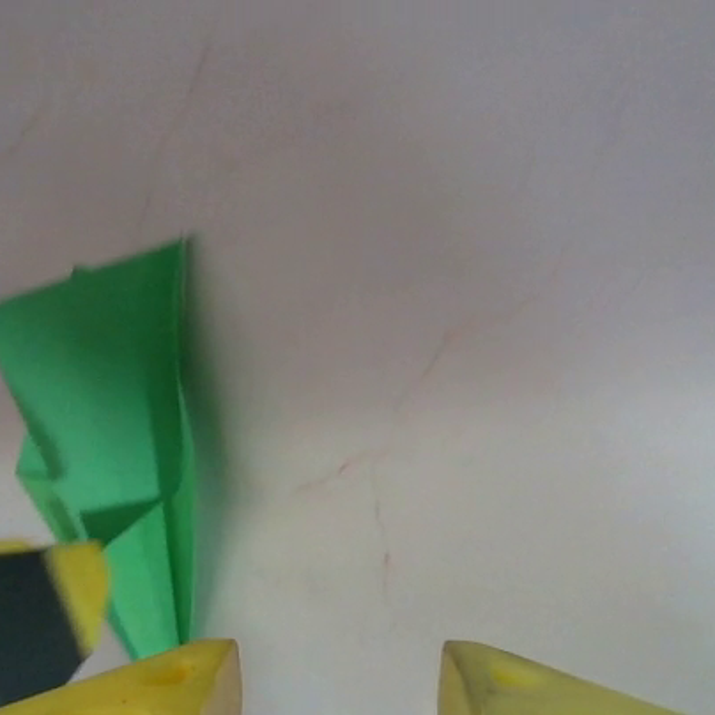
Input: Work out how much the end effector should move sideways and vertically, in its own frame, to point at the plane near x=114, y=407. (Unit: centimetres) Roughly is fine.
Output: 9 to the left, 5 down
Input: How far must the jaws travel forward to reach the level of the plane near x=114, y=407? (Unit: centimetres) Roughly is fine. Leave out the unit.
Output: 18
